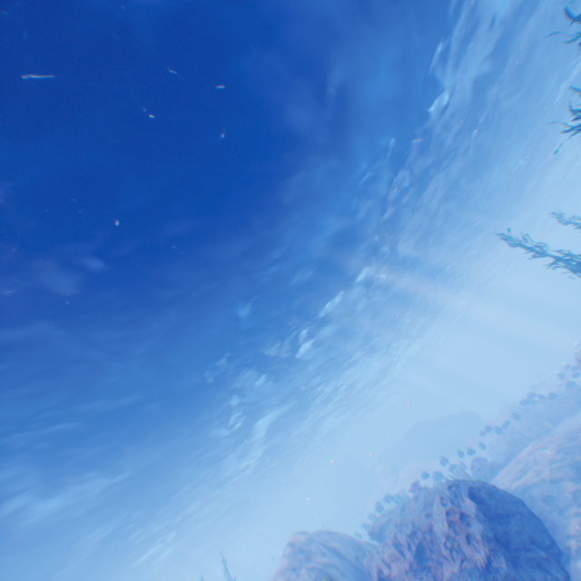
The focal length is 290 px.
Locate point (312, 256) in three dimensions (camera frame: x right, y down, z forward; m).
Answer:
(1.03, -1.57, 13.44)

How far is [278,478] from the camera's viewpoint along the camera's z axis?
39.7 m

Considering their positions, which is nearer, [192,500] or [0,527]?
[0,527]

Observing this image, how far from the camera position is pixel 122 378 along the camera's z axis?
10.9 m

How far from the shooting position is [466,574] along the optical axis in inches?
284

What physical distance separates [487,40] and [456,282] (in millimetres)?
25137

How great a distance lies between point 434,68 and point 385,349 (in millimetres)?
25914

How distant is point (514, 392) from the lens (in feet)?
160

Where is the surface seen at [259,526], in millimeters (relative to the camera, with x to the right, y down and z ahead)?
(-6068, 45641, 56281)

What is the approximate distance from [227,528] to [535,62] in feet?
180

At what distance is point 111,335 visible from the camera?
9477 millimetres

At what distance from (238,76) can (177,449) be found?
18440 mm

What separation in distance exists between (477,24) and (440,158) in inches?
204

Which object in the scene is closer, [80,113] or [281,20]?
[80,113]

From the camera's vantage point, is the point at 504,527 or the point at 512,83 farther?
the point at 512,83

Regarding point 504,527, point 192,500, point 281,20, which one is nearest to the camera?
point 281,20

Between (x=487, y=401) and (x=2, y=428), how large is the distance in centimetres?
9137

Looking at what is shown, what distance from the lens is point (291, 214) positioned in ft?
36.2

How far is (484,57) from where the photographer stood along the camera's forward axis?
12148 millimetres

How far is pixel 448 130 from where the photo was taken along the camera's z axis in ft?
45.3

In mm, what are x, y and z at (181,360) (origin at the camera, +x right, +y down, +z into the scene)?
(-4651, 2991, 12352)

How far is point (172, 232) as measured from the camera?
8570 mm

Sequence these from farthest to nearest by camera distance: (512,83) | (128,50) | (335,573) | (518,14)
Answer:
(512,83) → (518,14) → (335,573) → (128,50)
